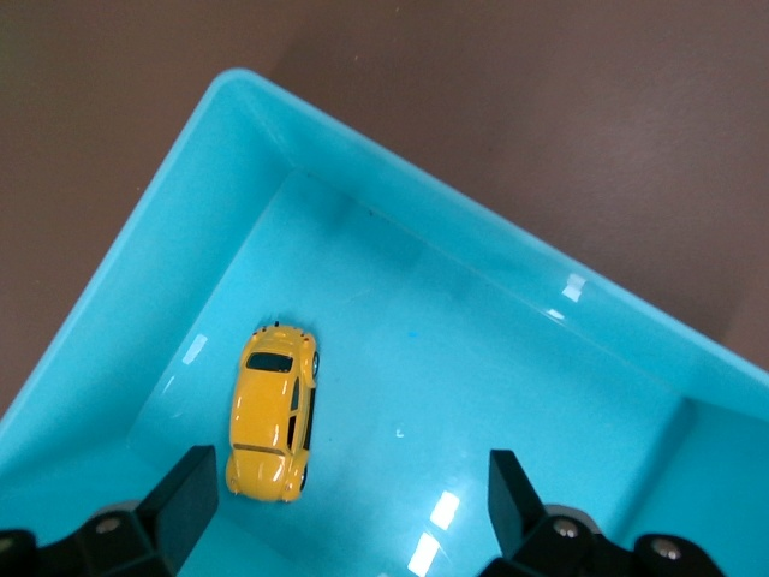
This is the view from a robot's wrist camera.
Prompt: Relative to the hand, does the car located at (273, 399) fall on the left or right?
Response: left

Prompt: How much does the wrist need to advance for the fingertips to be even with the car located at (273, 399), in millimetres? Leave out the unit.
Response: 102

